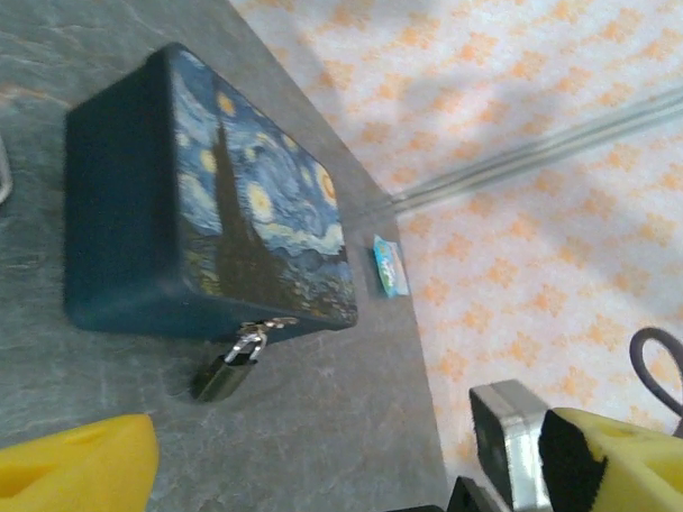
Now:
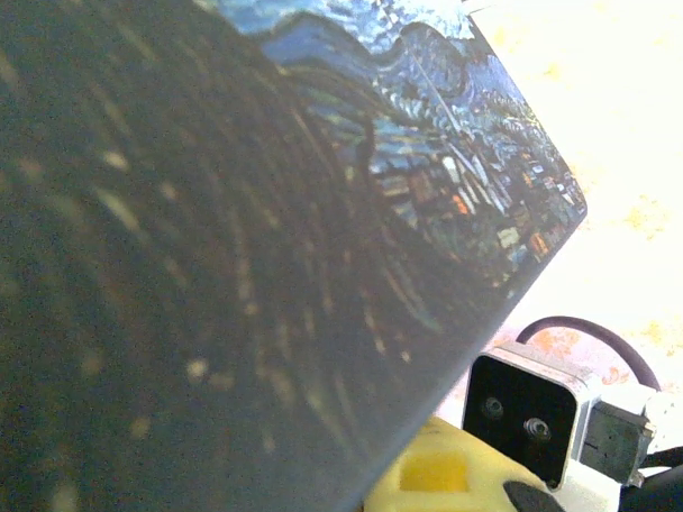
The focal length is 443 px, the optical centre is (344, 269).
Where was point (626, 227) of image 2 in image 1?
[590, 341]
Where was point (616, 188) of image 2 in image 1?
[577, 311]
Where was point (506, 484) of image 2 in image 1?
on the gripper
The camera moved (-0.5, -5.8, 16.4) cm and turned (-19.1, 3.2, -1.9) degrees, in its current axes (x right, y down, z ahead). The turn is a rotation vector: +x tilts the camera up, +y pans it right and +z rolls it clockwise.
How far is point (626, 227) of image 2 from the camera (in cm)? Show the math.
Same point in image 1: (590, 341)
Lens distortion: small
Corrected for the turn = (590, 341) rotated by (19.1, -3.2, 1.9) degrees = (558, 200)
Disparity in x = 558 - 626 = -68 px
Pixels from centre = 558 - 344 = 214 px
Depth = (focal length × move right - pixels from centre × move ahead) / disparity = (443 × (-0.5) - 214 × 16.4) / (-68) = (-221.5 - 3509.6) / (-68) = -3731.1 / (-68) = 54.9 cm
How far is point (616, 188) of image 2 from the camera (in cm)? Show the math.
Same point in image 1: (577, 311)
Lens distortion: small
Corrected for the turn = (577, 311) rotated by (19.1, -3.2, 1.9) degrees = (552, 169)
Disparity in x = 552 - 616 = -64 px
Pixels from centre = 552 - 344 = 208 px
Depth = (focal length × move right - pixels from centre × move ahead) / disparity = (443 × (-0.5) - 208 × 16.4) / (-64) = (-221.5 - 3411.2) / (-64) = -3632.7 / (-64) = 56.8 cm
